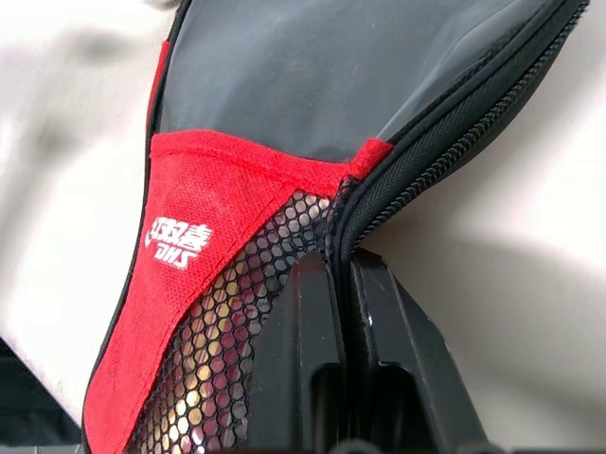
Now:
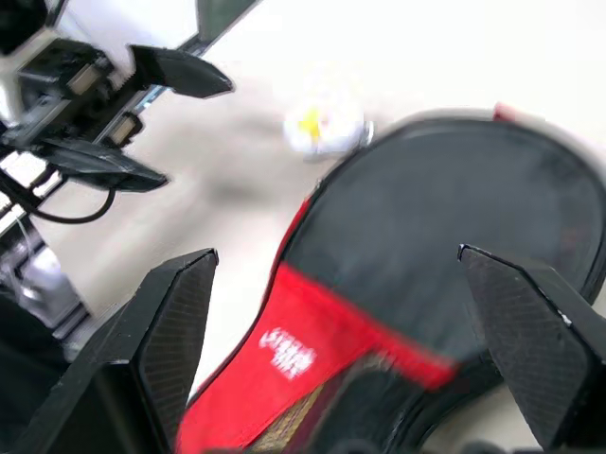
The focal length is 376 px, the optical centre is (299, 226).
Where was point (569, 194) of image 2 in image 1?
out of view
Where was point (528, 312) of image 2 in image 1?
on the gripper
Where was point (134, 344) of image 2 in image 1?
on the gripper
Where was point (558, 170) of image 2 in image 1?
out of view
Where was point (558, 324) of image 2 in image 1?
on the gripper
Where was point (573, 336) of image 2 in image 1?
on the gripper
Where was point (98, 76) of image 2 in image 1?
out of view
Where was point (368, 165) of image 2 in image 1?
out of view
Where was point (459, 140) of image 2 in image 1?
out of view
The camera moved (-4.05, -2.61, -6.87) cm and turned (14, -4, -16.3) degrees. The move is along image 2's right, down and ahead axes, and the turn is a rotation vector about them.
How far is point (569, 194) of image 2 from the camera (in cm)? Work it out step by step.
Match in image 1: out of view, so can't triangulate
Depth by eye ≈ 19.5 cm
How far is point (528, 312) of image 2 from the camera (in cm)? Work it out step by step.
Match in image 1: it moves with the camera, so can't triangulate
Depth by eye ≈ 7.3 cm
